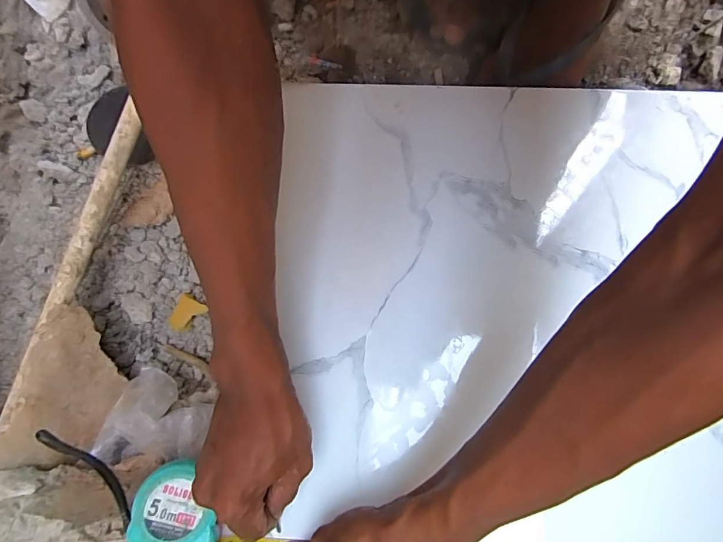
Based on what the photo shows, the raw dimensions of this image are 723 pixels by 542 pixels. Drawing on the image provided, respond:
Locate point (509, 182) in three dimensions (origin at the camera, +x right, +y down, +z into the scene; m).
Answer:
(0.147, -0.086, 0.402)

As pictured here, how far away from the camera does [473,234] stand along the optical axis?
1.303 feet

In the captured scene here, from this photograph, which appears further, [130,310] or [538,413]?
[130,310]

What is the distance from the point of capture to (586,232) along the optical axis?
386mm

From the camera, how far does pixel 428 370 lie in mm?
374

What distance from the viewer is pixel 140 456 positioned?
428mm

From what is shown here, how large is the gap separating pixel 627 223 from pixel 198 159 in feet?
1.21

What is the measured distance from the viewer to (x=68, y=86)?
21.14 inches

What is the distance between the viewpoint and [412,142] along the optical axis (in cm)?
42.6

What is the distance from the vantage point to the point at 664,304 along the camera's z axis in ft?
0.52

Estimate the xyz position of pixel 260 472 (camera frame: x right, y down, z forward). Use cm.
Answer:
(-6.4, 13.2, 28.1)

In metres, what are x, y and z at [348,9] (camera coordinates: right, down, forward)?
(-0.012, -0.335, 0.556)

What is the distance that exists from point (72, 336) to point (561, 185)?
495 millimetres

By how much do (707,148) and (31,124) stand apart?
28.62 inches

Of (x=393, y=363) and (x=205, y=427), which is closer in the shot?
(x=393, y=363)

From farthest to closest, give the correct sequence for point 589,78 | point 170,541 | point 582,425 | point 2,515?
point 589,78, point 2,515, point 170,541, point 582,425

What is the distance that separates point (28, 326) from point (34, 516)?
0.21 meters

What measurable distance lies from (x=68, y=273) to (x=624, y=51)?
662 mm

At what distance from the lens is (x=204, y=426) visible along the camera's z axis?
0.43 metres

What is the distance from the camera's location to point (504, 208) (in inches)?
15.65

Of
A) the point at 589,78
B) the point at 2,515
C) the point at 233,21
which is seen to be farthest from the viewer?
the point at 589,78

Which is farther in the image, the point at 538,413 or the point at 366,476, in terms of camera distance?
the point at 366,476

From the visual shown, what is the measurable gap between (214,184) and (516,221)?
0.892ft
